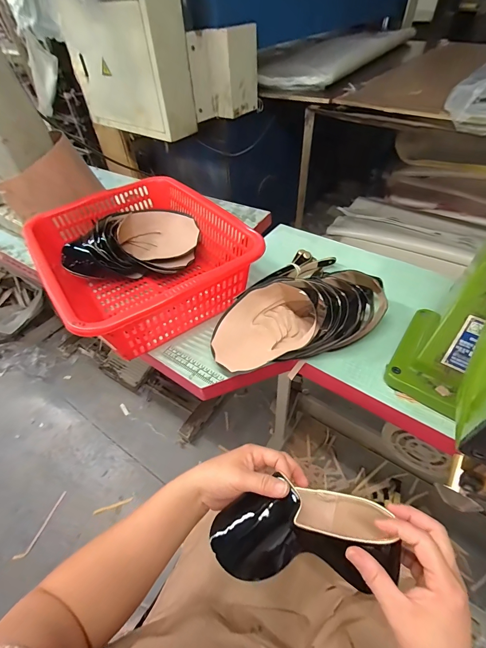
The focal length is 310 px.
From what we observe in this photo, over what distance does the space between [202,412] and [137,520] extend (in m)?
0.835

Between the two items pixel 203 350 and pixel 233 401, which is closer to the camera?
pixel 203 350

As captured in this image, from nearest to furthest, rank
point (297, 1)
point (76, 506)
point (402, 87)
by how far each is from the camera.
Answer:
point (76, 506)
point (402, 87)
point (297, 1)

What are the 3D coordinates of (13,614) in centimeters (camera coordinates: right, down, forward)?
(-22.1, 28.0, 29.7)

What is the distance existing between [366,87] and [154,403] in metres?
1.451

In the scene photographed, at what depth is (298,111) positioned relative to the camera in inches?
50.71

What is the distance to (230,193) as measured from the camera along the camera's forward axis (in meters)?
1.431

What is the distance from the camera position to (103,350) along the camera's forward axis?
137.8 cm

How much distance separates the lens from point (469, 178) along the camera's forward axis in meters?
1.583

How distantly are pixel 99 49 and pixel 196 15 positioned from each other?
1.106 feet

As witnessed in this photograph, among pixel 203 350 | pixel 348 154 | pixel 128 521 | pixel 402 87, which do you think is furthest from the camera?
pixel 348 154

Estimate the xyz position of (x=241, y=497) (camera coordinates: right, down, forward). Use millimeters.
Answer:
(-1, 203, 361)

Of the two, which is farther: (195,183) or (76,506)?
(195,183)

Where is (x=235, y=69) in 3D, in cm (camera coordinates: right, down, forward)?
(-2.7, -87.2, 105.6)

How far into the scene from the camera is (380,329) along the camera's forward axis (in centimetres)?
55.7

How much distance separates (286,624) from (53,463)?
97.7cm

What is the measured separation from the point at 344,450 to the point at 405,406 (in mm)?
726

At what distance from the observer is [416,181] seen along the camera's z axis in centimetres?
171.2

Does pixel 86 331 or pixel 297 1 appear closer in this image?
pixel 86 331

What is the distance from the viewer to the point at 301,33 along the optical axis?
1430 mm

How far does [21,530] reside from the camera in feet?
3.153

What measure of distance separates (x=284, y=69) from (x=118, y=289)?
1.269 meters

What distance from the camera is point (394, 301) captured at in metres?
0.589
